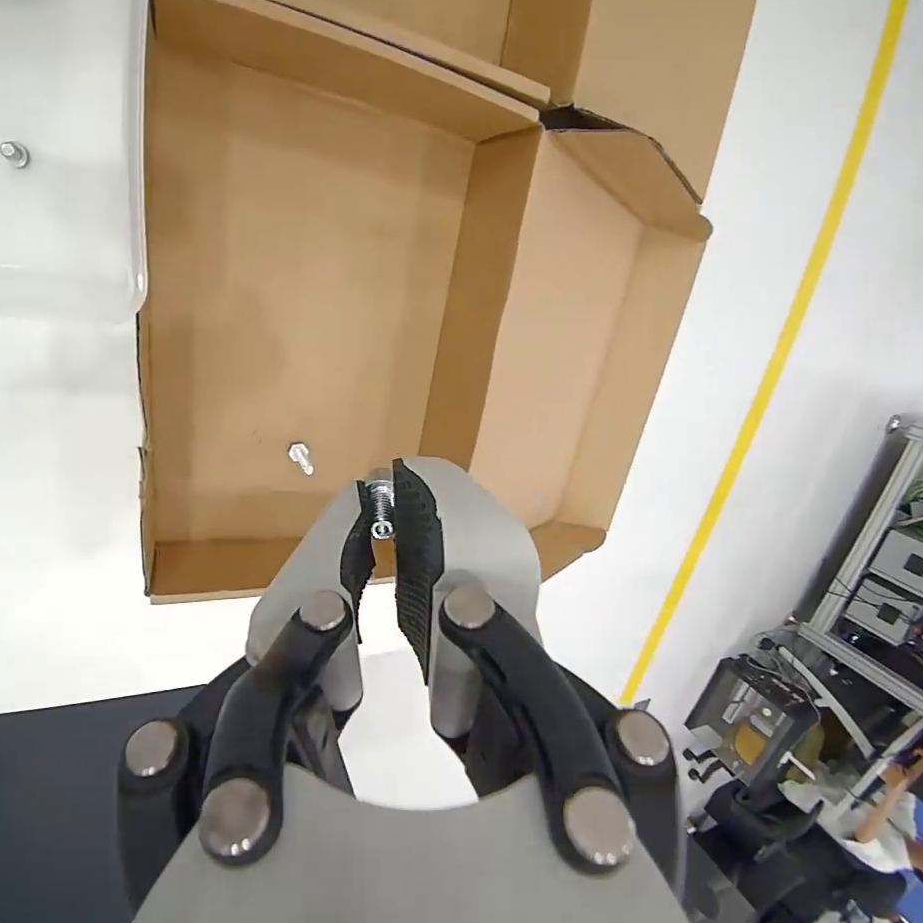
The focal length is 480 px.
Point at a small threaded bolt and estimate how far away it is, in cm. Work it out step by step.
Location: (382, 489)
Edges: (379, 479), (384, 539)
Size in the image = sqrt((384 - 379)**2 + (539 - 479)**2) = 60 px
Physical size ~ 1.6 cm
Distance = focal length * physical size / size in the image = 480 * 1.6 / 60 = 12.8 cm
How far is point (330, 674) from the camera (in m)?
0.084
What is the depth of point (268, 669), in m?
0.077
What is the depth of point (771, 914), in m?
3.061
